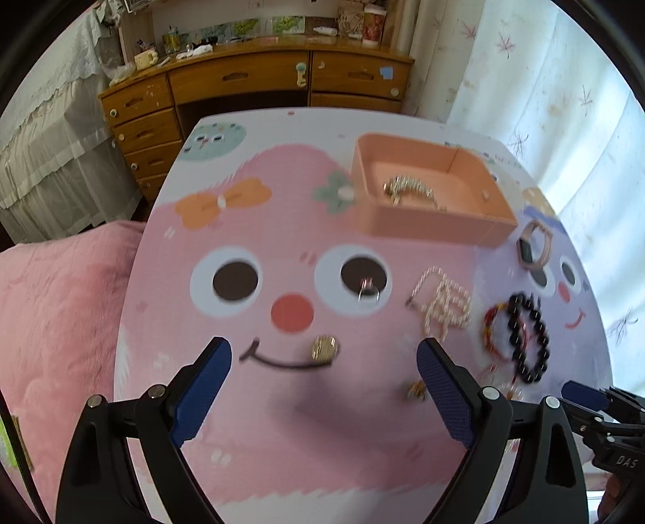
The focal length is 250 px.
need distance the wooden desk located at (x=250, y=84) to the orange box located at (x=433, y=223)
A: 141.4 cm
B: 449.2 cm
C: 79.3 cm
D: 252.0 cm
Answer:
C
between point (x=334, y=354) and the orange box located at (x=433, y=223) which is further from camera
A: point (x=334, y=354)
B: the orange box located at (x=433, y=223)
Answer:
B
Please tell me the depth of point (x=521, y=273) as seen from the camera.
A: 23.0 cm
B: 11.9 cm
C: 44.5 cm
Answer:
A
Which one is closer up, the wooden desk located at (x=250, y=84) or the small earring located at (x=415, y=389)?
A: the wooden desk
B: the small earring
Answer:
B
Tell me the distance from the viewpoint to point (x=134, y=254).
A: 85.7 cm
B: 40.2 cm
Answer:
B
